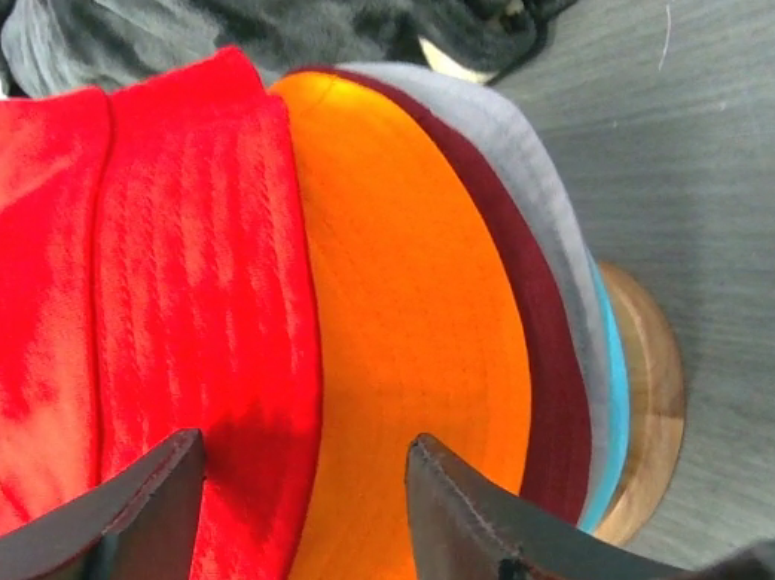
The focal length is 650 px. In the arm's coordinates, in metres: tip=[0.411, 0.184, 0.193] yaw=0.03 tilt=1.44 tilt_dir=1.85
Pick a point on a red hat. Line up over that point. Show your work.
Red hat: at (26, 301)
Where the gripper would land: (300, 442)
Error right in the image ≈ -0.026 m
Error up in the image ≈ 0.034 m
Image right, in the arm's axes = (cos(yaw), sin(yaw)) = (cos(0.03), sin(0.03)) = (1.000, 0.030)
Image up, in the arm's axes = (-sin(yaw), cos(yaw)) = (-0.030, 1.000)
Move = error right * image right + error up * image up = -0.026 * (1.000, 0.030) + 0.034 * (-0.030, 1.000) = (-0.027, 0.033) m
Goal = tip + move = (0.411, 0.184) + (-0.027, 0.033) = (0.384, 0.217) m
Length of the move = sqrt((-0.027)^2 + 0.033^2) = 0.043 m
Lined up to begin with (within 0.02 m)? 0.043 >= 0.02, so no
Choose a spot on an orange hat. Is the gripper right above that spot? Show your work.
Orange hat: at (424, 345)
Where the gripper would land: (300, 442)
Error right in the image ≈ 0.010 m
Error up in the image ≈ 0.027 m
Image right, in the arm's axes = (cos(yaw), sin(yaw)) = (cos(0.03), sin(0.03)) = (1.000, 0.030)
Image up, in the arm's axes = (-sin(yaw), cos(yaw)) = (-0.030, 1.000)
Move = error right * image right + error up * image up = 0.010 * (1.000, 0.030) + 0.027 * (-0.030, 1.000) = (0.009, 0.027) m
Goal = tip + move = (0.411, 0.184) + (0.009, 0.027) = (0.420, 0.211) m
Length of the move = sqrt(0.009^2 + 0.027^2) = 0.028 m
Lined up (within 0.02 m)? 0.028 >= 0.02, so no
